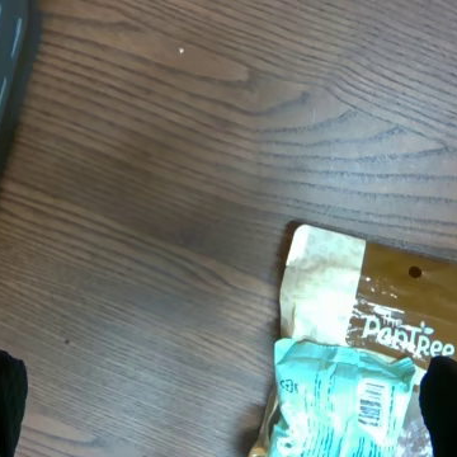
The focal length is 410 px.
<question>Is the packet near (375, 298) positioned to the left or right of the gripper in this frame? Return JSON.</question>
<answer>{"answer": "right"}</answer>
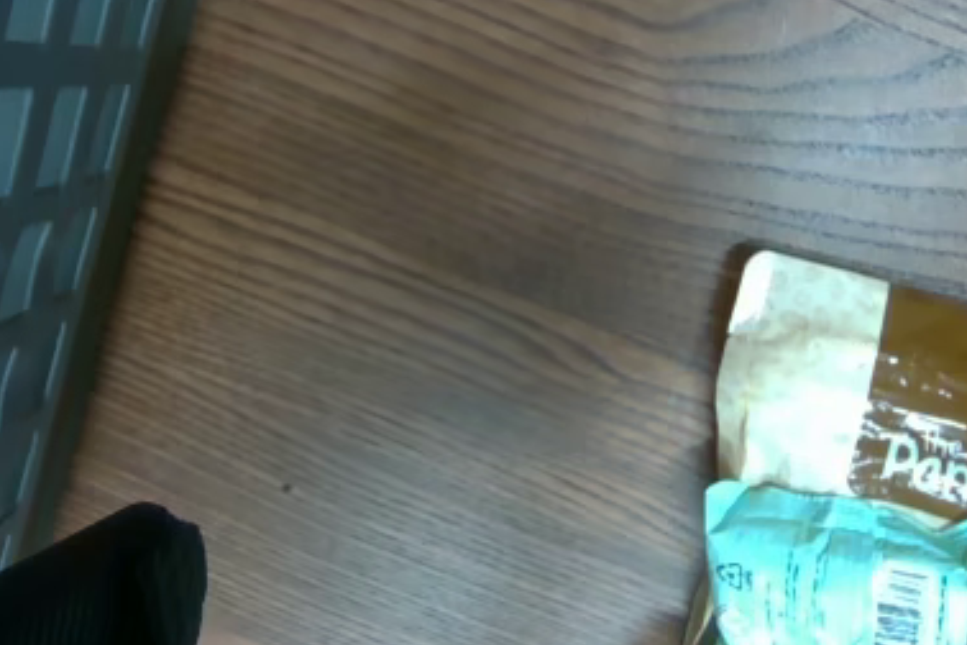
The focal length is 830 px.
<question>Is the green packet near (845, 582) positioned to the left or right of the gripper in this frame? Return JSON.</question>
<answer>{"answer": "right"}</answer>
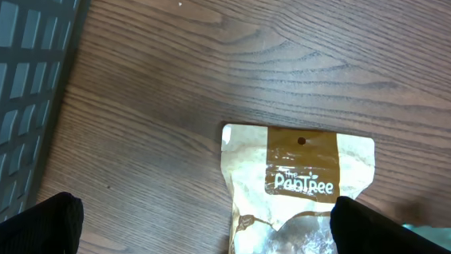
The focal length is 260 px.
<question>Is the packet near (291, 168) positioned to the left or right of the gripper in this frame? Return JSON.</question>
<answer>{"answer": "right"}</answer>
